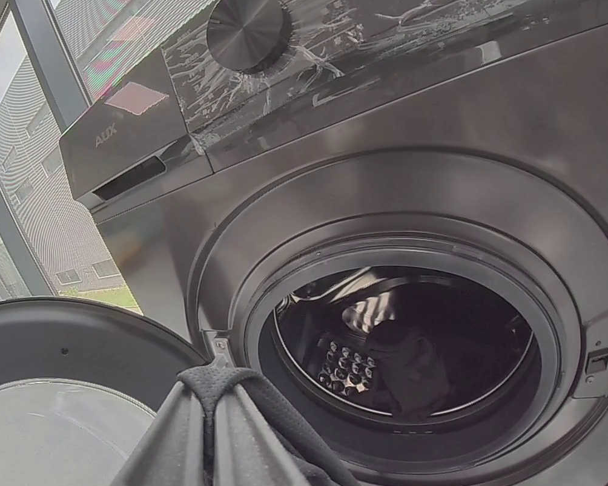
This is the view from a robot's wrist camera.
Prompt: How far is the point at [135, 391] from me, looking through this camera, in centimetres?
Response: roughly 29.8 cm

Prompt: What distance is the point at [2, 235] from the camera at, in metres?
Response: roughly 1.666 m

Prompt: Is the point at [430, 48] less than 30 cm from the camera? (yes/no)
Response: yes

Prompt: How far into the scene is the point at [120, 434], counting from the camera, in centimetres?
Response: roughly 26.8 cm

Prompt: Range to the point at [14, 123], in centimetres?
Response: roughly 127.0 cm

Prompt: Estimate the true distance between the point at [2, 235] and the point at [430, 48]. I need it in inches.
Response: roughly 109.1 in

